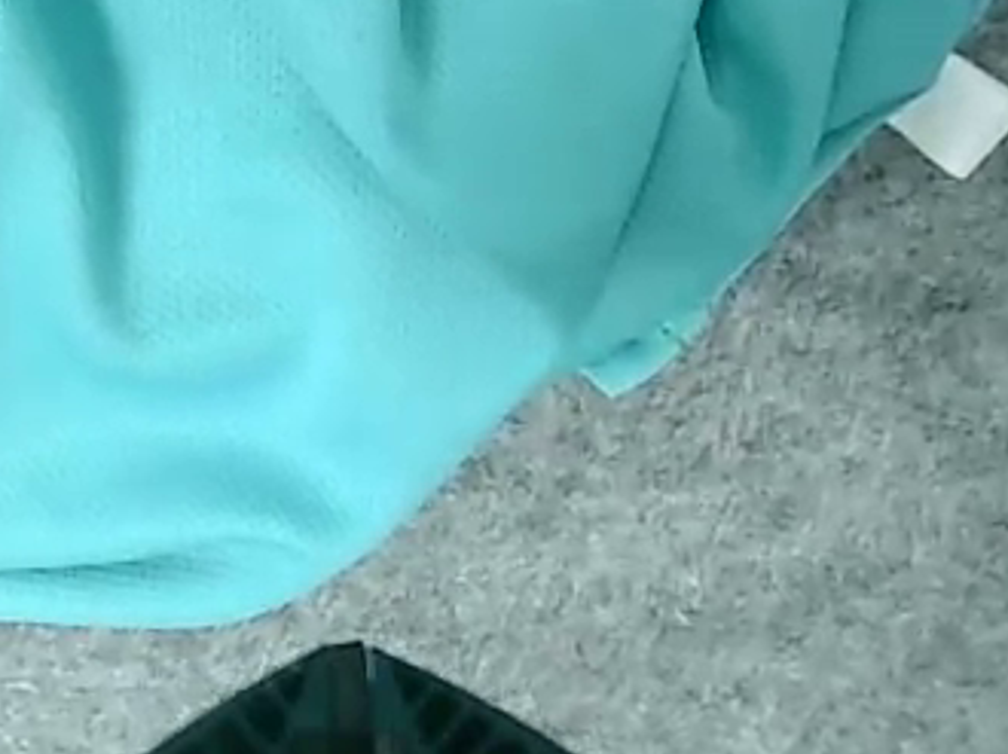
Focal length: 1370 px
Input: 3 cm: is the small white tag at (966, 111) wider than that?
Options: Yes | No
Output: No
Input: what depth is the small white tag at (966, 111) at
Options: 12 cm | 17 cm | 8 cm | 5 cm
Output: 17 cm
